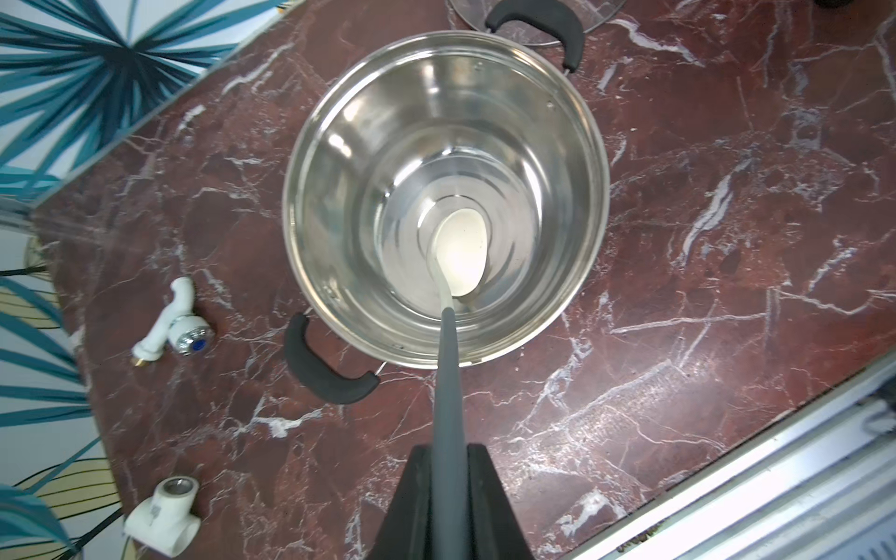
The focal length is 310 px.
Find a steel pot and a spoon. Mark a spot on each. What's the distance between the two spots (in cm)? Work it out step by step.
Steel pot: pixel (335, 146), depth ≈ 29.2 cm
Spoon: pixel (460, 252), depth ≈ 29.6 cm
Difference across the image ≈ 14.9 cm
Depth difference = 29.6 − 29.2 = 0.4 cm
Straight-line distance = √(difference across the image² + depth difference²) = √(14.9² + 0.4²) = 14.9 cm
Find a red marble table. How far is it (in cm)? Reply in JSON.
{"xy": [703, 252], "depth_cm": 32.3}
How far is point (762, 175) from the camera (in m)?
0.324
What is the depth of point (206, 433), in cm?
37.6
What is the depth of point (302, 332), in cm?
24.6
